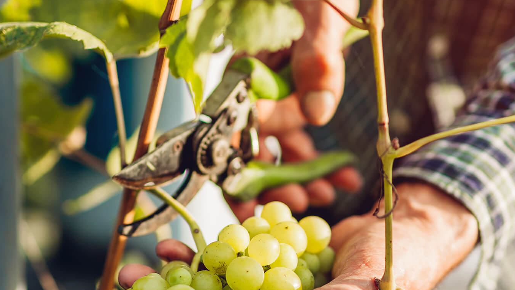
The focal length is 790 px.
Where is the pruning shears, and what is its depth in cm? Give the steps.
Location: (218, 149)
Opposite edges: (120, 227), (292, 89)
Apparent size = √((292 − 120)² + (227 − 89)²) = 221 px
Physical size ≈ 11.2 cm
Distance from the camera = focal length × physical size / apparent size = 790 × 11.2 / 221 = 40.0 cm
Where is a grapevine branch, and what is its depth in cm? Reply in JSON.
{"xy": [141, 151], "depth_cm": 36.8}
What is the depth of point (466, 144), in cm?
46.9
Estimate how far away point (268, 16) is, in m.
0.273
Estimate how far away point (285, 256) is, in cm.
34.0
